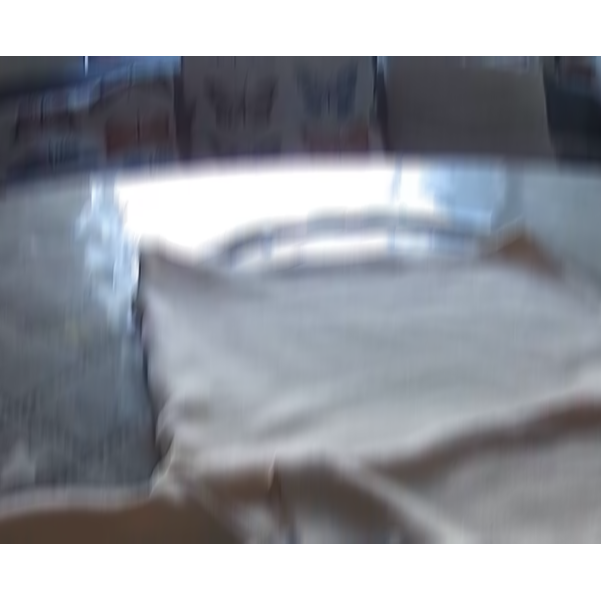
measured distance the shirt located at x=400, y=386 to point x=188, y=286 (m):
0.148
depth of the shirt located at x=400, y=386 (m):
0.278
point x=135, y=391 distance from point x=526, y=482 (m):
0.177
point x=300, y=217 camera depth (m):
0.493
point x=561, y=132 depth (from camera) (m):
2.086
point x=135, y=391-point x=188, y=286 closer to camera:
point x=135, y=391
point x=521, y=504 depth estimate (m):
0.196
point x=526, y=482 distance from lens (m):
0.208
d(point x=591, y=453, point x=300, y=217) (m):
0.321
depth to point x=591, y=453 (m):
0.225
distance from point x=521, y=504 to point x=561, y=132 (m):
2.215
